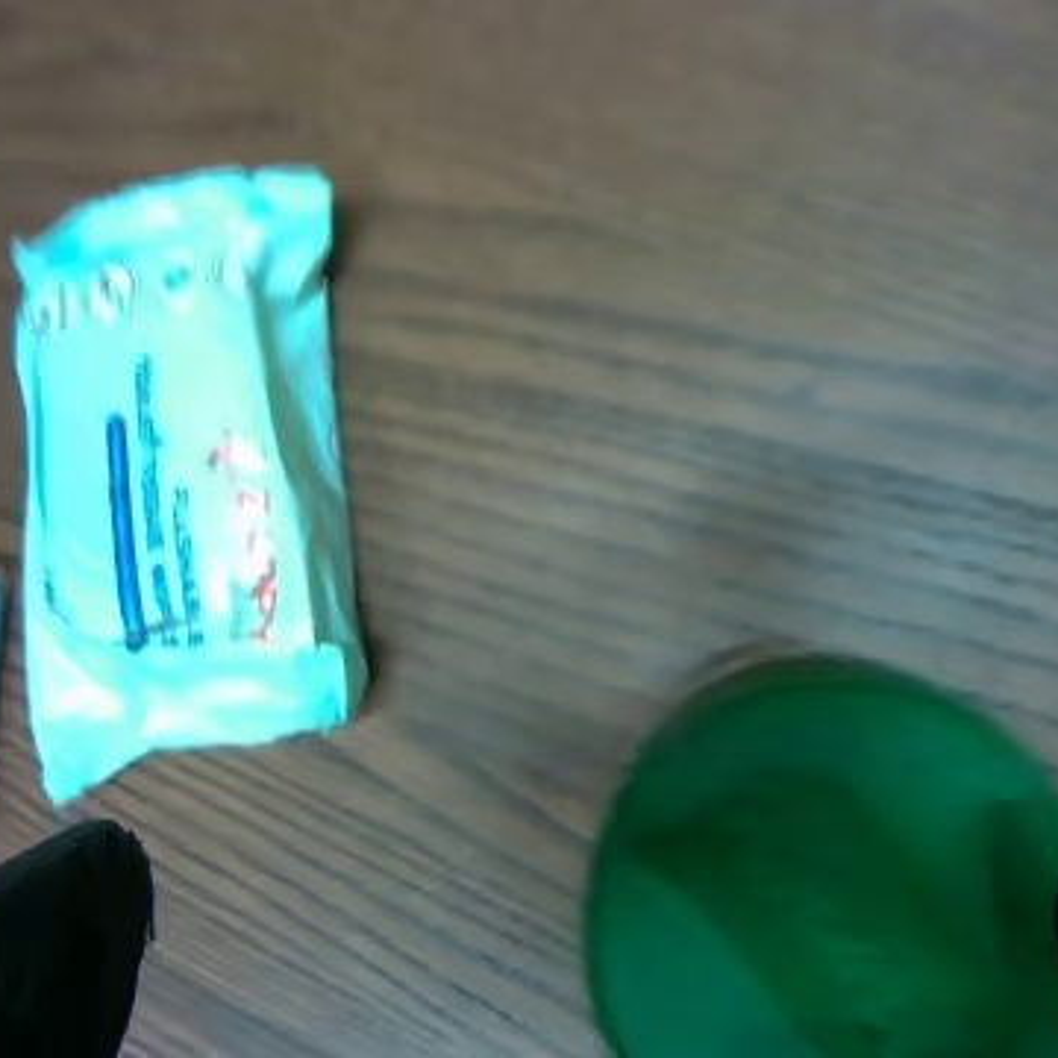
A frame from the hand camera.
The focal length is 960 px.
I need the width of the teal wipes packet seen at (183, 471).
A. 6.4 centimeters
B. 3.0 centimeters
A. 6.4 centimeters
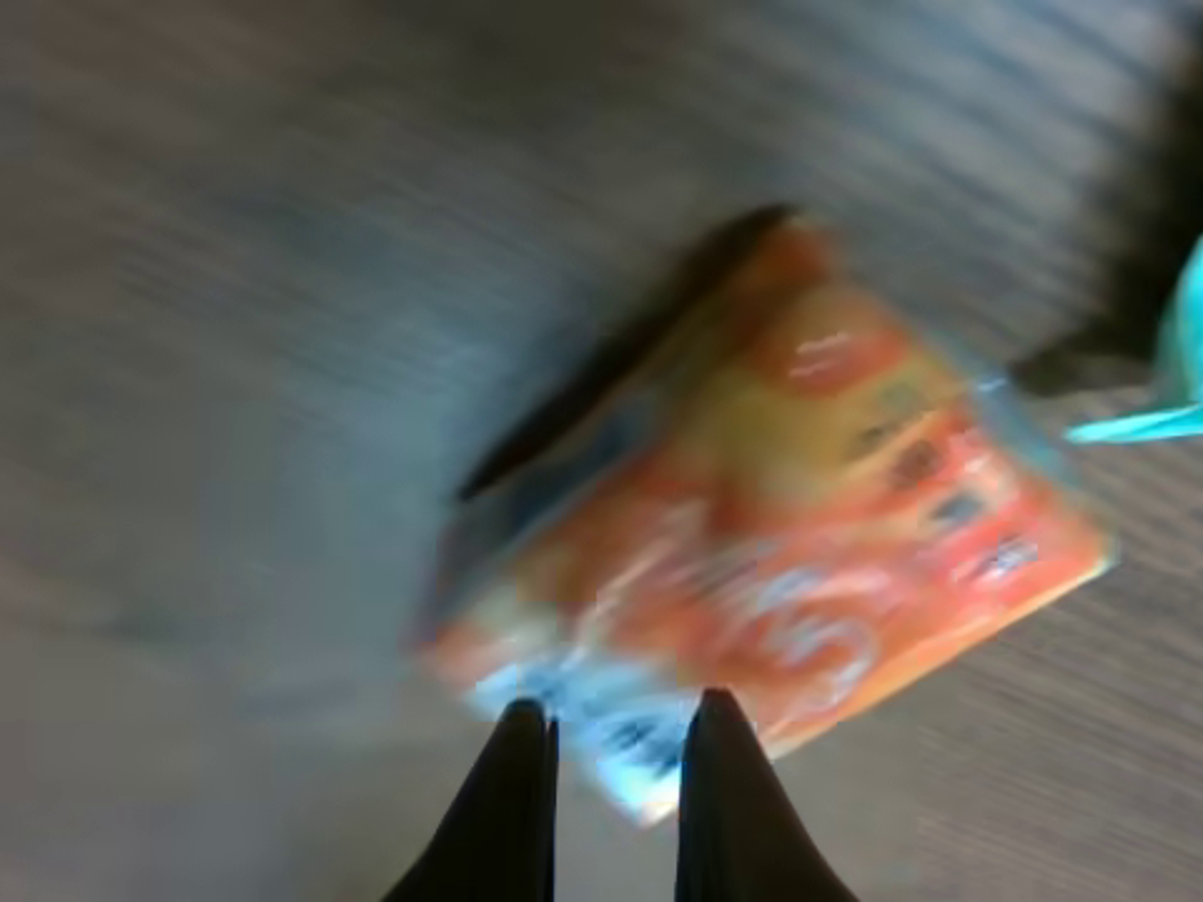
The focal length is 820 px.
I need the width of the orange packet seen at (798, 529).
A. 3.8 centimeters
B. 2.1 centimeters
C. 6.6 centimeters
C. 6.6 centimeters
